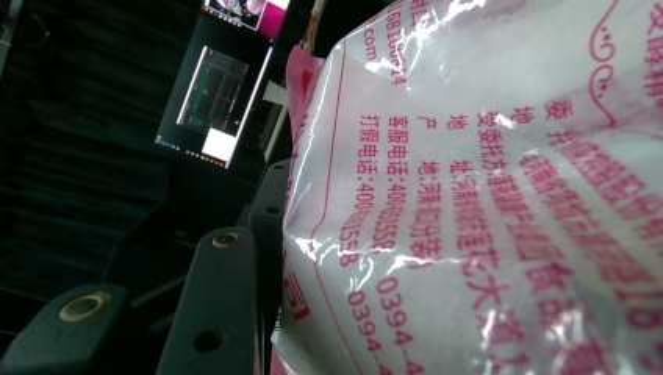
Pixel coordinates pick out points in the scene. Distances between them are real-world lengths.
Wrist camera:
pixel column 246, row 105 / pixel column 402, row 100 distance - 1420 mm
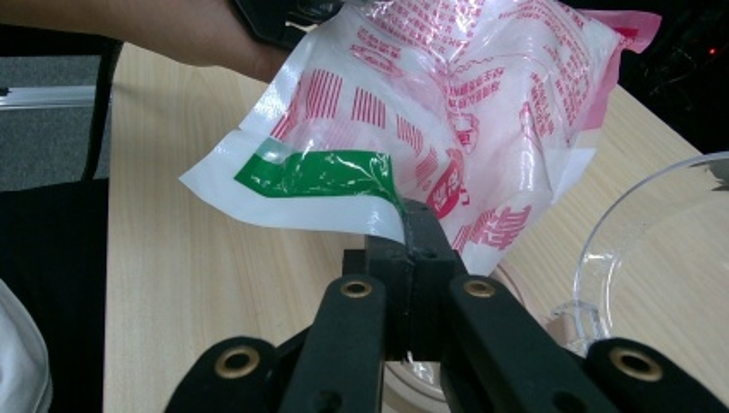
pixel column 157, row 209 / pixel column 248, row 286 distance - 88 mm
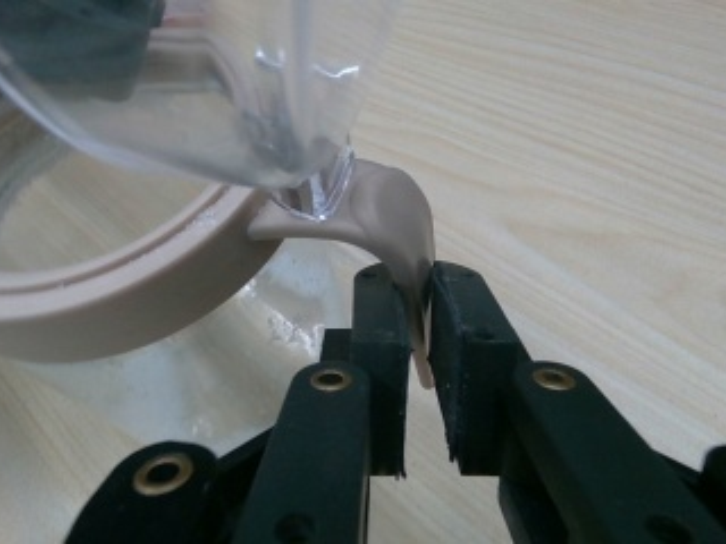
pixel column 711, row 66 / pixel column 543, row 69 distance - 79 mm
